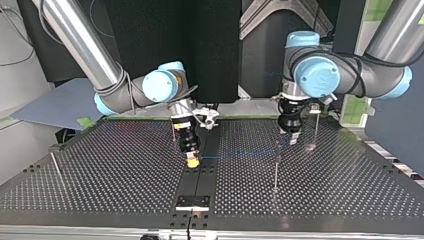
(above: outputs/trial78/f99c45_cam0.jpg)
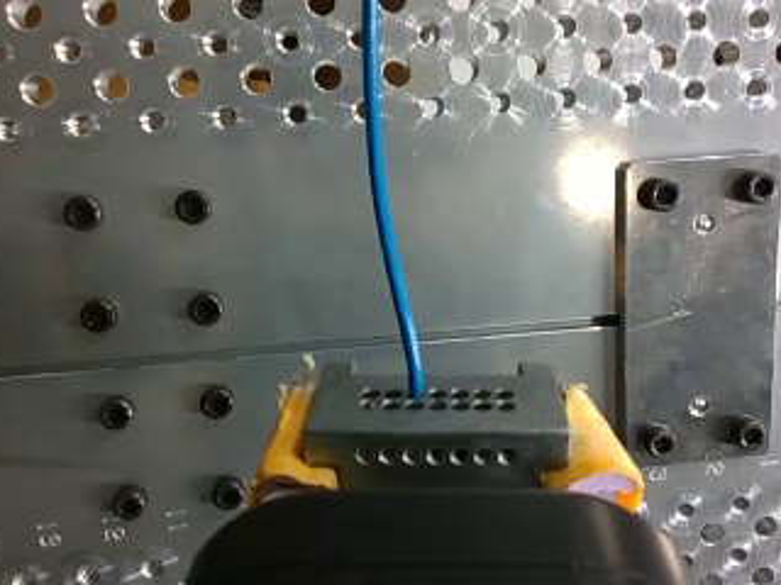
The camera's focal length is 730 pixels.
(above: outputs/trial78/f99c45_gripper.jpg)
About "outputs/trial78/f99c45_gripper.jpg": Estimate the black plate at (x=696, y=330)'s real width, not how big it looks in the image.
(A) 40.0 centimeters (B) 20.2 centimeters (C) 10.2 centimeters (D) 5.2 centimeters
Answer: (D) 5.2 centimeters
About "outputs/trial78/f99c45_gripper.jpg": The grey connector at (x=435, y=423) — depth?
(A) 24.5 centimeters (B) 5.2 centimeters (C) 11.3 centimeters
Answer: (C) 11.3 centimeters
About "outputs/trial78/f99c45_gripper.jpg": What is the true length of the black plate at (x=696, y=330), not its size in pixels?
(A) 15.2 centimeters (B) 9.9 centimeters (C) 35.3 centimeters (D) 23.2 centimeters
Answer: (B) 9.9 centimeters
